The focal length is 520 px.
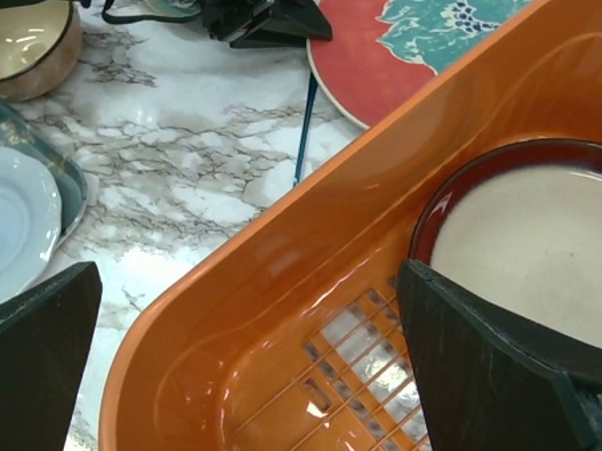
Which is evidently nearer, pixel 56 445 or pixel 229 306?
pixel 56 445

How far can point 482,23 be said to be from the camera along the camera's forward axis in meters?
0.463

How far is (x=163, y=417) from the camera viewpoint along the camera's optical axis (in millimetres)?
263

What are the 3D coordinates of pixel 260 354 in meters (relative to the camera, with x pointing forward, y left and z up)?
(0.366, 0.029, -0.089)

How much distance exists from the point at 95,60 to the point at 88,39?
0.097 feet

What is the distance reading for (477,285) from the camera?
1.175ft

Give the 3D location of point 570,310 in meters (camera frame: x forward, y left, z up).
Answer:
(0.348, -0.173, -0.055)

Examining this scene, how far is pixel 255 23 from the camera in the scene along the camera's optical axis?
15.58 inches

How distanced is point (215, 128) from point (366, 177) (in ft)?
0.689

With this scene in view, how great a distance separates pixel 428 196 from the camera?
0.384 m

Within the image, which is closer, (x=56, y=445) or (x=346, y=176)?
(x=56, y=445)

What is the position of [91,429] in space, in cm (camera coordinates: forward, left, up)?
(37.7, 15.4, -14.9)

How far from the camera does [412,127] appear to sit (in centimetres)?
28.0

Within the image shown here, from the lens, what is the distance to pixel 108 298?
0.410 metres

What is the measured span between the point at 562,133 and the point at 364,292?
0.186m

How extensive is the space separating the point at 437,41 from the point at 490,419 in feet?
1.400

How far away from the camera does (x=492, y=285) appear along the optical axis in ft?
1.176

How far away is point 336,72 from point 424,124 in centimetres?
17.7

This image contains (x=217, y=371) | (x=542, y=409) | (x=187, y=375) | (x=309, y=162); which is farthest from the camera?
(x=309, y=162)

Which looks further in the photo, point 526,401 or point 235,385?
point 235,385

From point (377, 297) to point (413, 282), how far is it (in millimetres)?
247

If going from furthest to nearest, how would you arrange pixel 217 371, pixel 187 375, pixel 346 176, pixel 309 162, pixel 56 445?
pixel 309 162, pixel 217 371, pixel 187 375, pixel 346 176, pixel 56 445

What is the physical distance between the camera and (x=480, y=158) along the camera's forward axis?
36.6cm
